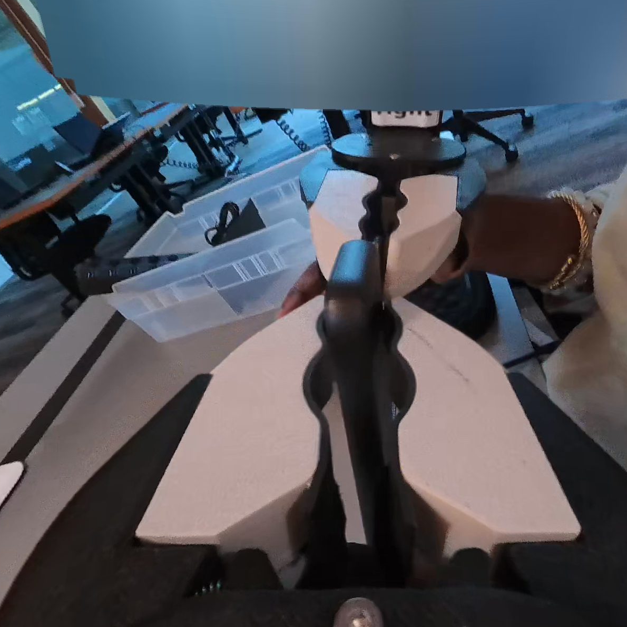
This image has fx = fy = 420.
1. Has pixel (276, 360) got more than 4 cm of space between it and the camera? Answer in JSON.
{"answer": true}
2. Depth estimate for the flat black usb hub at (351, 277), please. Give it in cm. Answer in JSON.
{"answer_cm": 11.0}
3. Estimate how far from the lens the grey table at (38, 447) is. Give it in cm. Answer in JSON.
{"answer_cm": 53.4}
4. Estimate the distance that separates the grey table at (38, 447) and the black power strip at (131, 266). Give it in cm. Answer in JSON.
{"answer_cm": 23.8}
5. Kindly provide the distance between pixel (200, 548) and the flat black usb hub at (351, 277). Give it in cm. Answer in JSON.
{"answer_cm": 6.9}
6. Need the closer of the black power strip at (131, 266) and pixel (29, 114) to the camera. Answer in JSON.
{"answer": "black power strip at (131, 266)"}
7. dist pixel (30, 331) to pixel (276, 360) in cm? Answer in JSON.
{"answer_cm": 389.0}
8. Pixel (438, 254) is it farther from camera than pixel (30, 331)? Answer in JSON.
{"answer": false}
